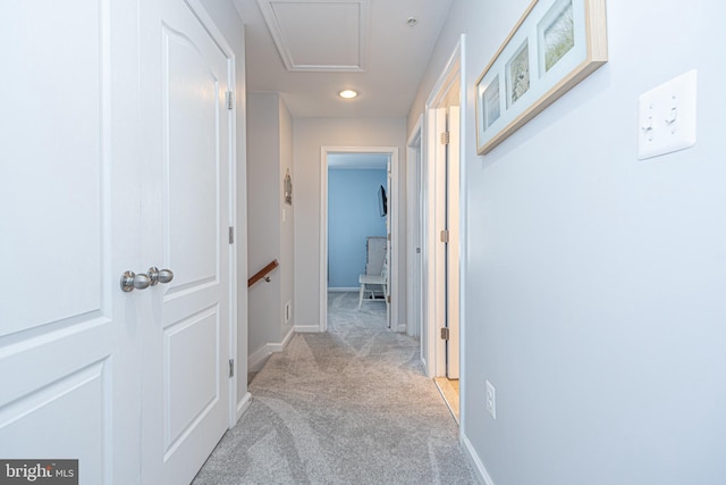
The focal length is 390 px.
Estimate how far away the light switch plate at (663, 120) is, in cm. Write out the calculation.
Opposite edges: (696, 69), (639, 159)
True size ~ 16.7 cm
Size in pixels = sqrt((696 - 639)**2 + (159 - 69)**2) = 107 px
Depth = focal length * true size / size in pixels = 390 * 16.7 / 107 = 60.9 cm
